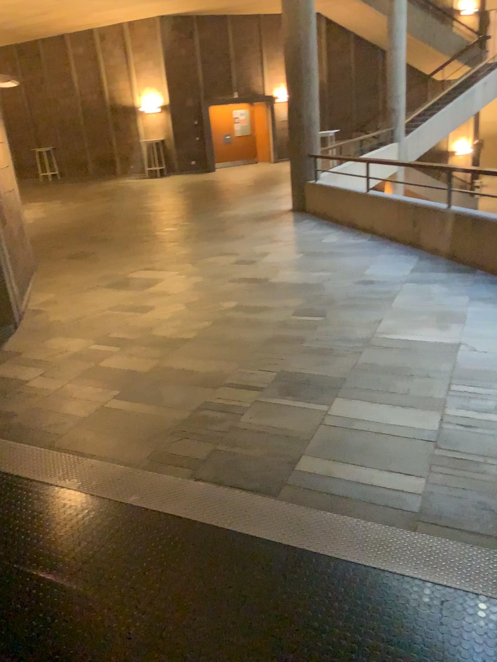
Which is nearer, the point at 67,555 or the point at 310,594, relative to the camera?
the point at 310,594

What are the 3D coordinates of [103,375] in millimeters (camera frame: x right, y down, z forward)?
(-1008, 359, 3848)

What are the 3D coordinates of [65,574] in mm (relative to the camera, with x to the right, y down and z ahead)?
(-686, 941, 2061)

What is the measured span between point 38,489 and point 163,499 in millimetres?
627

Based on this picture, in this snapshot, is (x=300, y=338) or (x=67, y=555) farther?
(x=300, y=338)

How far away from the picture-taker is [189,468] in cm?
272

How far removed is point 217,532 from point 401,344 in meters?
2.17

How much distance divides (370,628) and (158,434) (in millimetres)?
1605

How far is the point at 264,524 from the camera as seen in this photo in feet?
7.48

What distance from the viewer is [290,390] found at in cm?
341

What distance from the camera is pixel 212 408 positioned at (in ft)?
10.8

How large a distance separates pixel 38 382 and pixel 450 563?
9.51 ft

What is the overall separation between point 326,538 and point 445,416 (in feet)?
3.76

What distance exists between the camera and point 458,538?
7.00 feet

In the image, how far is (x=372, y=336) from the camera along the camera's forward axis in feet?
13.4

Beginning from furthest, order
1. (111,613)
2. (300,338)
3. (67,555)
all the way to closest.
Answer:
(300,338) → (67,555) → (111,613)

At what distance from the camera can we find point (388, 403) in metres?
3.16

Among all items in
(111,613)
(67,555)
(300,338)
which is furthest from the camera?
(300,338)

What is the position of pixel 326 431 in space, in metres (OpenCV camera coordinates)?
(0.42, 0.58, 2.94)

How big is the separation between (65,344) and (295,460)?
2.51 metres

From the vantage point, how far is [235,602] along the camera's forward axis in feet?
6.22

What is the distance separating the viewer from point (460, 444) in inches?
106
